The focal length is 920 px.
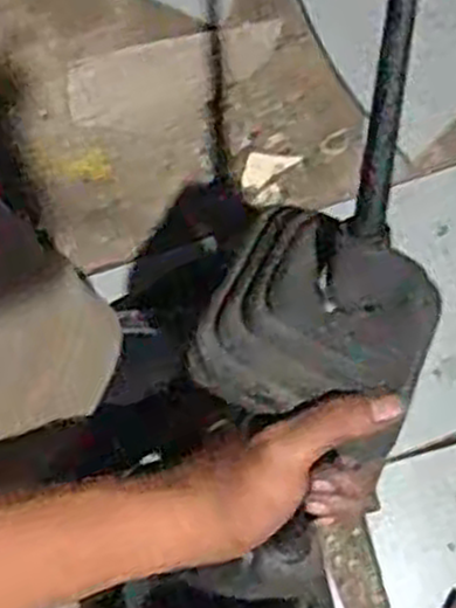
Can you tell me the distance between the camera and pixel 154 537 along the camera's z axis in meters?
0.396

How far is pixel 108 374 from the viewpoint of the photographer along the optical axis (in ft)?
1.756

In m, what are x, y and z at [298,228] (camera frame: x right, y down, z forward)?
(0.033, -0.035, 0.419)

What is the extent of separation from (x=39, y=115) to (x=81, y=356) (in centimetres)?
26.7

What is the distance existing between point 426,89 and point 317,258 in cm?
34.7

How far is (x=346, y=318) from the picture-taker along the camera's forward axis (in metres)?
0.393

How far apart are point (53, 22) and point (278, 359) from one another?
424 millimetres

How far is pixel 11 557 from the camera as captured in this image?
14.48 inches

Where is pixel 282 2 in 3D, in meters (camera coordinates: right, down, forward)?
(0.044, -0.241, 0.716)

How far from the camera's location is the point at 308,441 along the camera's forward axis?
40.1 cm

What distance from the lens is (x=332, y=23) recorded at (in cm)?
73.0

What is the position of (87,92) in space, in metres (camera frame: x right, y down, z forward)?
(-0.108, -0.163, 0.701)

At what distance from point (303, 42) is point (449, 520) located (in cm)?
37.6

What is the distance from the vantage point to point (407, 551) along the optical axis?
2.088ft

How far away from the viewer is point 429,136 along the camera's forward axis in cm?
68.9

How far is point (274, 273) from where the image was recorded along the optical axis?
0.408 meters
